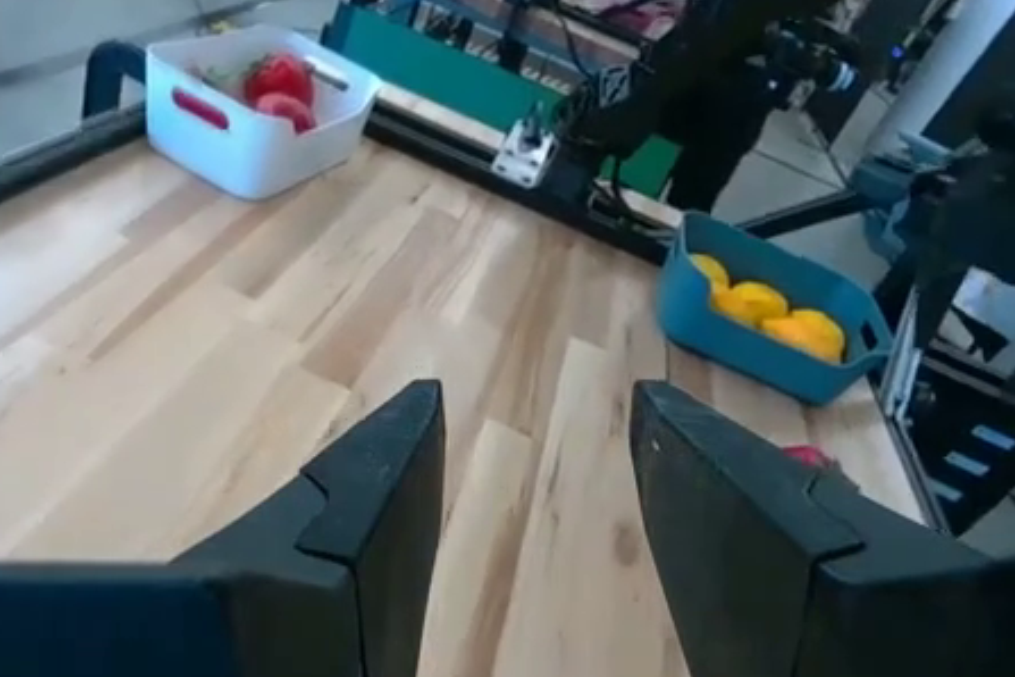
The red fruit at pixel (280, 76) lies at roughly 70 centimeters from the camera.
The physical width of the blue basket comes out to 21 centimeters.
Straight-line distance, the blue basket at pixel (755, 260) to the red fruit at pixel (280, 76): 50 centimeters.
